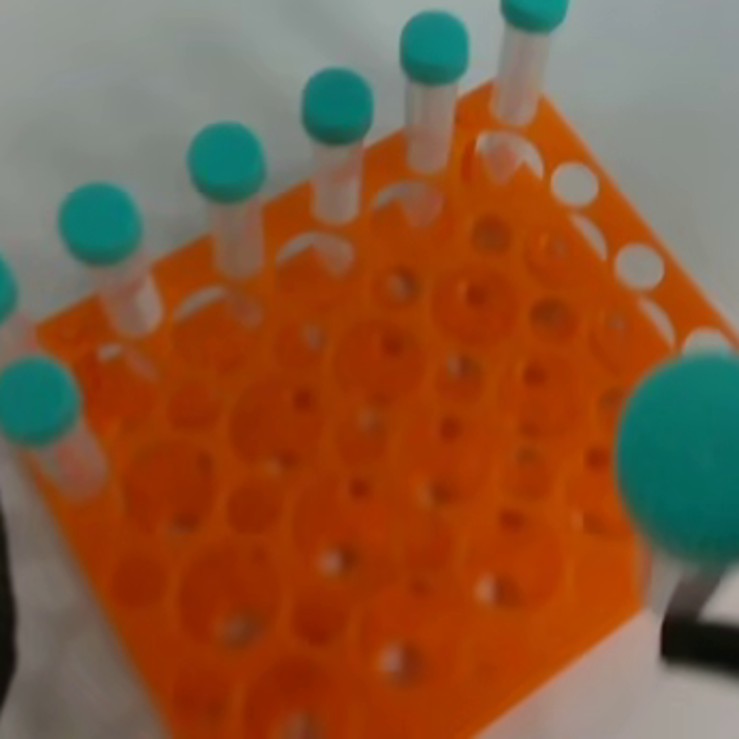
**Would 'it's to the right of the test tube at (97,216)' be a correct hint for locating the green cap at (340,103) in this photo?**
Yes.

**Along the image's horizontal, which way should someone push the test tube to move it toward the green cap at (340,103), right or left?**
Right.

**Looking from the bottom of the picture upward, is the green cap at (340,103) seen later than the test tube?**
Yes.

